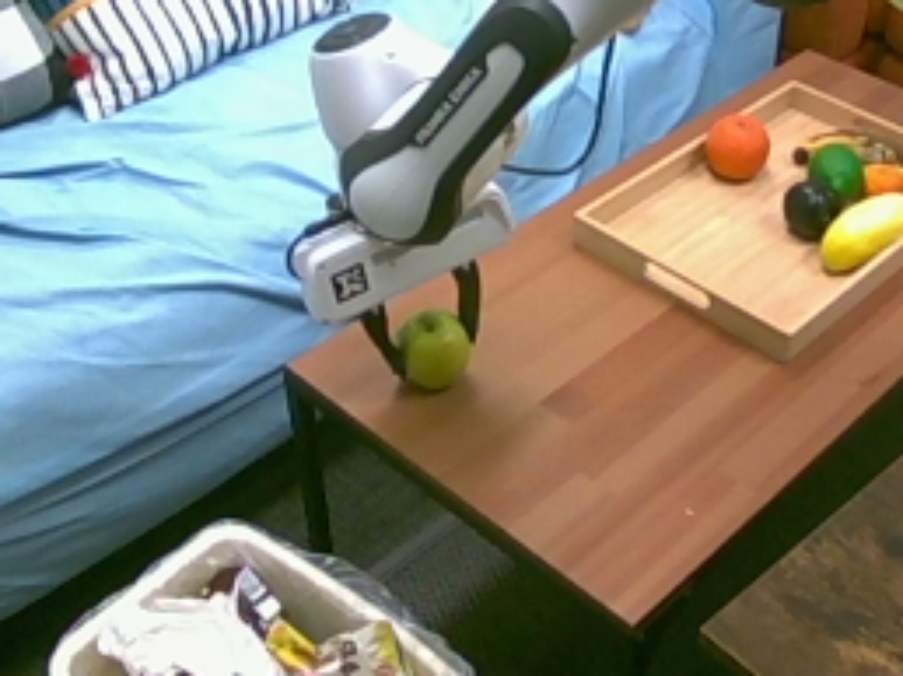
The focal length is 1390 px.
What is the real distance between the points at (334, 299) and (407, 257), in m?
0.074
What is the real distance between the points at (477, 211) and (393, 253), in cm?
8.6
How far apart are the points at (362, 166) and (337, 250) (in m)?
0.175
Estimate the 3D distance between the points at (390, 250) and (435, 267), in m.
0.051
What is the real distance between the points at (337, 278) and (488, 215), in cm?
14.8
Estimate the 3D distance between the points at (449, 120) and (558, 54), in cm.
10.0
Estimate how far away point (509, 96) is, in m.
0.967
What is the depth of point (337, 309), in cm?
121.8
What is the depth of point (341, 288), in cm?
121.1
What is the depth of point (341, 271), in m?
1.206
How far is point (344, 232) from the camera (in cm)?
120.4
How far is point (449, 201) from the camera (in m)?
1.031
